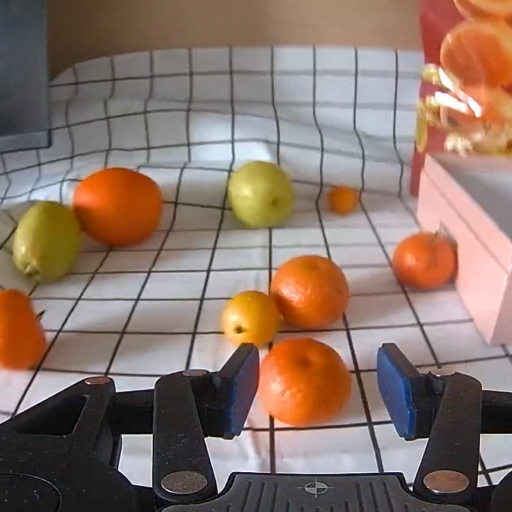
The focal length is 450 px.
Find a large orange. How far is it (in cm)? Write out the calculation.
Position in the image: (307, 289)
Edge pixels: (294, 258), (328, 325)
Span in pixels = sqrt((328 - 294)**2 + (325 - 258)**2) = 75 px
Real span ~ 4.5 cm
Distance from the camera = focal length * real span / span in pixels = 450 * 4.5 / 75 = 27.0 cm
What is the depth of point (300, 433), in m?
0.199
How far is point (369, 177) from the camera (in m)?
0.477
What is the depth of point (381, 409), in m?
0.213
